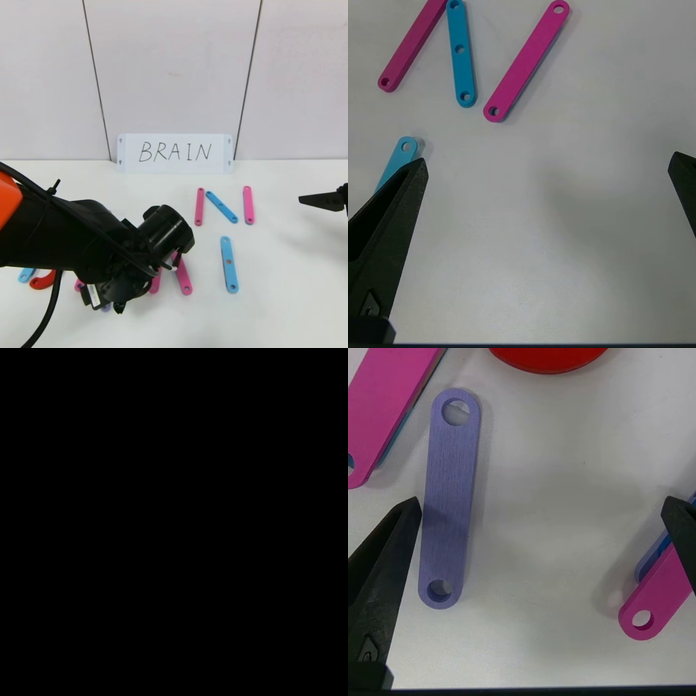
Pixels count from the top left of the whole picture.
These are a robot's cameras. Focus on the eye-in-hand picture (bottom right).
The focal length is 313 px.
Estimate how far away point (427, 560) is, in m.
0.13
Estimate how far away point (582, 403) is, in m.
0.13
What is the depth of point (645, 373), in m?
0.13
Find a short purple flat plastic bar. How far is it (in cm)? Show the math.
Pixel: (449, 497)
Edge pixels: (439, 609), (458, 388)
Span in the image = √((458 - 439)² + (609 - 388)²) = 222 px
Actual span ≈ 8.8 cm
Distance = focal length × actual span / span in the image = 313 × 8.8 / 222 = 12.4 cm
